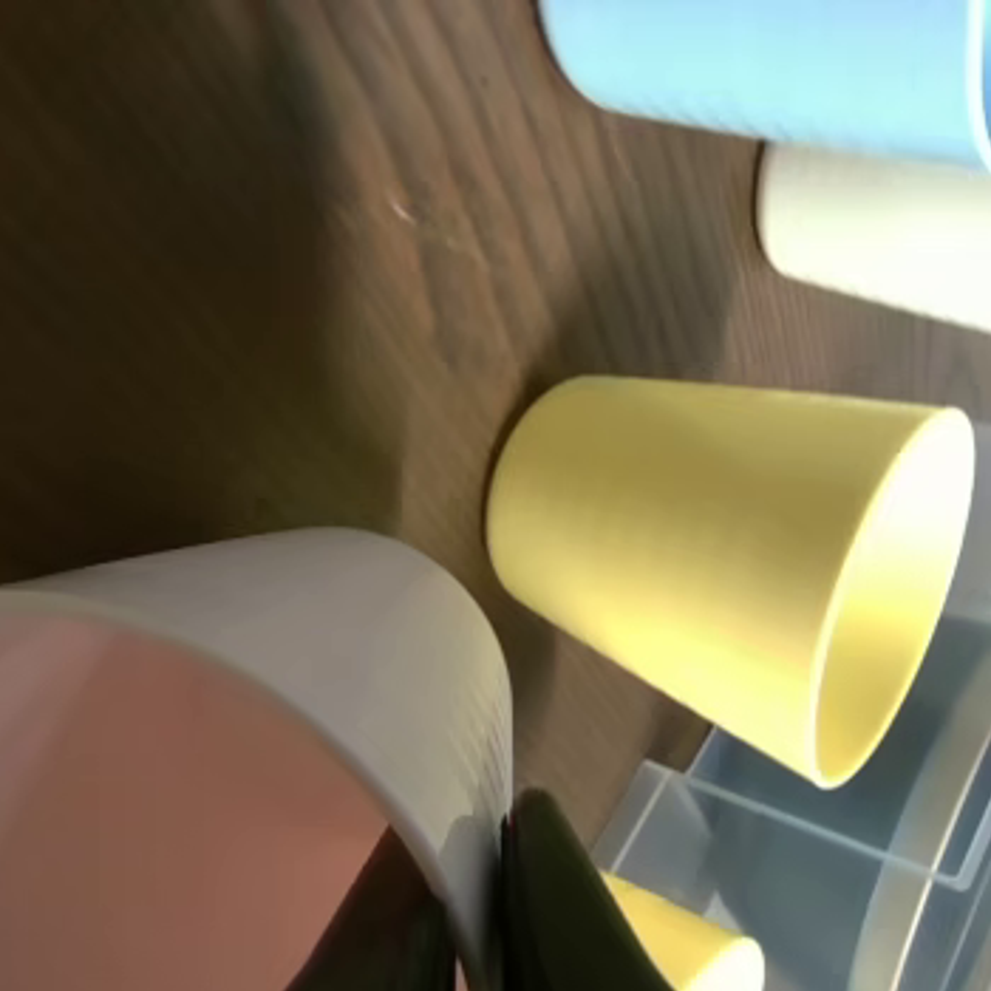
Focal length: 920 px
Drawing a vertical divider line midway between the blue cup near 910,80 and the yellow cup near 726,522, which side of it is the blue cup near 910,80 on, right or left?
right
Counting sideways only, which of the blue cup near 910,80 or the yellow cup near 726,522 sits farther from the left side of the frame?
the blue cup
